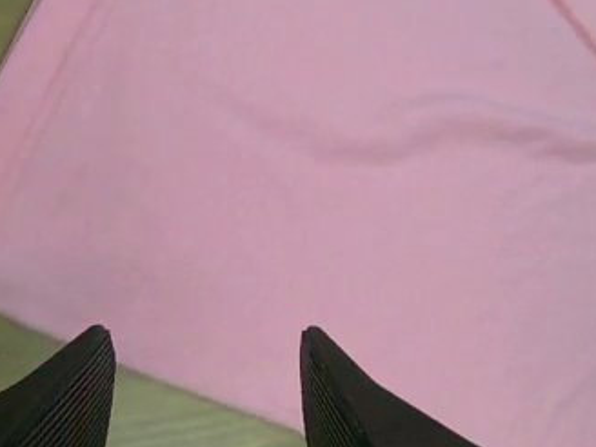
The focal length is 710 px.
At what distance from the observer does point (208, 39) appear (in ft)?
0.929

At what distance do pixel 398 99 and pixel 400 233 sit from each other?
64mm

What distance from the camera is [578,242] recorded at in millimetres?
437

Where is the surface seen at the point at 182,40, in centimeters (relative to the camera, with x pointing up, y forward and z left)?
(7.1, 27.6, 4.5)

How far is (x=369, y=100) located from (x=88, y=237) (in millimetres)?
151

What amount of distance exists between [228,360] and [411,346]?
0.105 meters

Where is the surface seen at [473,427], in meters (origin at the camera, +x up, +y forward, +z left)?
(-0.107, 0.375, -0.091)

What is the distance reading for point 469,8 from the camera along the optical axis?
0.382 meters

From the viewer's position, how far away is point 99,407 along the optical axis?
0.130 m

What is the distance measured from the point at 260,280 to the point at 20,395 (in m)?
0.196

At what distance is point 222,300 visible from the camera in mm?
282

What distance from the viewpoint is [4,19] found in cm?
23.4

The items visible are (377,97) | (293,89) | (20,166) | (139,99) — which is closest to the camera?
(20,166)

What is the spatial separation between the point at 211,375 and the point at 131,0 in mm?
146

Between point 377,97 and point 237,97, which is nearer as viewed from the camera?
point 237,97

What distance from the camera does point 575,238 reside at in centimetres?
43.5

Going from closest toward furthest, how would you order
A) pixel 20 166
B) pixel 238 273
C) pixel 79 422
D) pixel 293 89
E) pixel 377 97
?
pixel 79 422, pixel 20 166, pixel 238 273, pixel 293 89, pixel 377 97

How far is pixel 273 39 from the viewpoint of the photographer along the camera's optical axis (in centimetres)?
30.3

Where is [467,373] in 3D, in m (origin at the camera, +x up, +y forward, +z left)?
(-0.078, 0.373, -0.087)

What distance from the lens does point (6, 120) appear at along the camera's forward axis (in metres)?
0.232

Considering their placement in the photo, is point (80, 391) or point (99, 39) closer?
point (80, 391)

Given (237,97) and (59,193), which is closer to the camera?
(59,193)

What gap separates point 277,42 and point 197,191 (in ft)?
0.249
